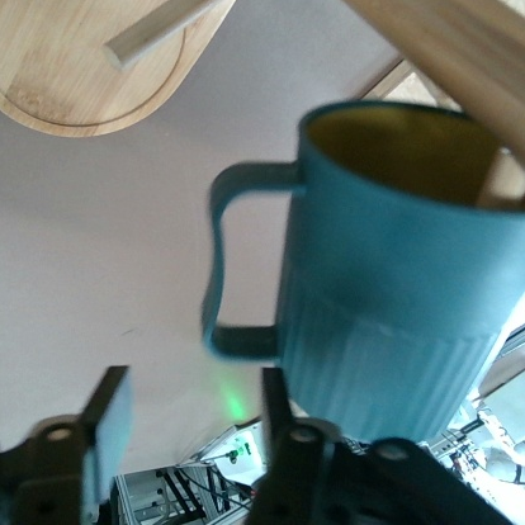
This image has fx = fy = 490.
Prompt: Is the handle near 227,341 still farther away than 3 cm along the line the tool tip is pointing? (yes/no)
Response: no

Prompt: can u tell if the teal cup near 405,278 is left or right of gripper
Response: right

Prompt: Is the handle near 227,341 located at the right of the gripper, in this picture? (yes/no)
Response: yes

